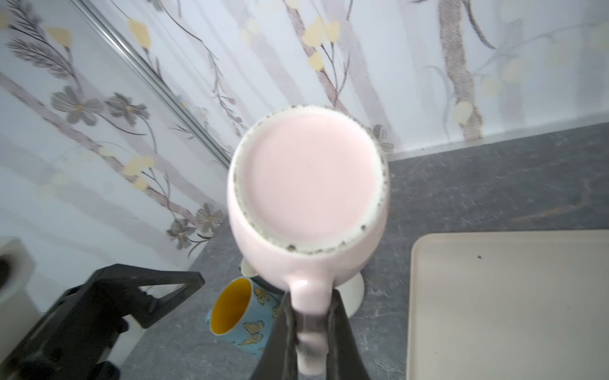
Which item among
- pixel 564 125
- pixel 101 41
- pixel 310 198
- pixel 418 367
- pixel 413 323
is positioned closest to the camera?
pixel 310 198

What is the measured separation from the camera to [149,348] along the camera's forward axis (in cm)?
56.0

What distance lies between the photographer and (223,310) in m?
0.358

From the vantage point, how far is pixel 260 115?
686mm

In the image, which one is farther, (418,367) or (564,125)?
(564,125)

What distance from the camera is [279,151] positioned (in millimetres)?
69

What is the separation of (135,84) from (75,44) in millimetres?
144

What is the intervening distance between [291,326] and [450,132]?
1.808 feet

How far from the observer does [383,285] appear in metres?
0.351

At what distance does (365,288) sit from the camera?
364 mm

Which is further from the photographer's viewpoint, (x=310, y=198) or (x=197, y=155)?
(x=197, y=155)

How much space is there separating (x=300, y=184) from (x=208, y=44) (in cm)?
67.9

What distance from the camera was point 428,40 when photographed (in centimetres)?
40.0

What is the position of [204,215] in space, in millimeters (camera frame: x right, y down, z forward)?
(-414, 118, 828)

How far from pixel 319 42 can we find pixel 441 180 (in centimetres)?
37.6

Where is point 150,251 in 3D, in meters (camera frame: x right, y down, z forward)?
(-0.518, 0.209, 0.688)

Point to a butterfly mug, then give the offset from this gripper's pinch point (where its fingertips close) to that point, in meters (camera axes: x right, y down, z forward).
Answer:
(237, 306), offset (-0.128, 0.151, 0.278)

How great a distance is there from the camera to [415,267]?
0.336 metres
